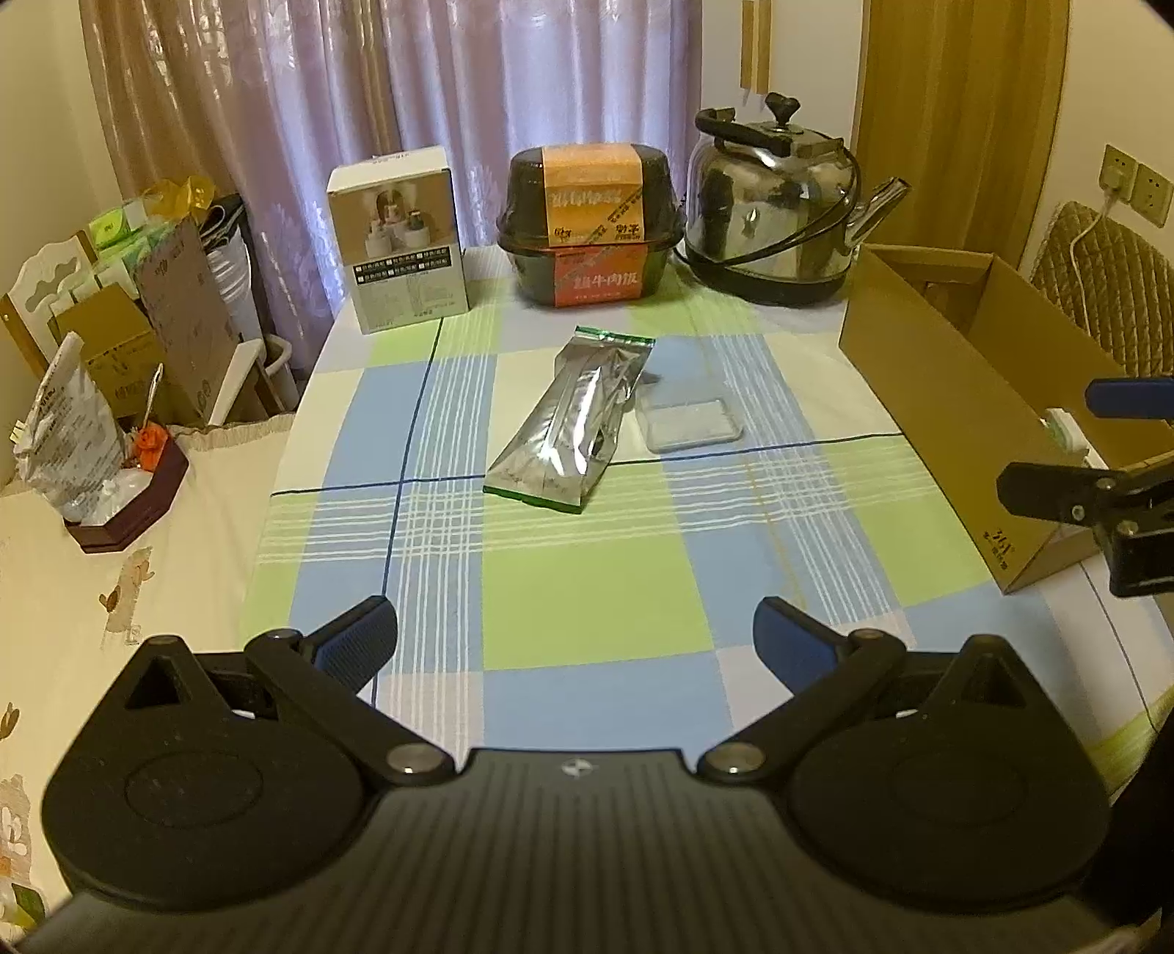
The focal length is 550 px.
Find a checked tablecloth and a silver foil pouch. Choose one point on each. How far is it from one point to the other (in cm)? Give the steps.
Checked tablecloth: at (587, 587), depth ~ 37.0 cm
Silver foil pouch: at (569, 425), depth ~ 42.4 cm
Difference across the image ~ 11.5 cm
Depth difference = 42.4 - 37.0 = 5.4 cm
Straight-line distance = sqrt(difference across the image**2 + depth difference**2) = sqrt(11.5**2 + 5.4**2) = 12.7 cm
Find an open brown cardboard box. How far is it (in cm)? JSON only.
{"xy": [946, 411], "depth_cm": 38.3}
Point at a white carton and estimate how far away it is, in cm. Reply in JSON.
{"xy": [400, 238], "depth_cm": 53.0}
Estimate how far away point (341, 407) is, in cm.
51.4
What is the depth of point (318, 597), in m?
0.37
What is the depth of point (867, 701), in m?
0.07
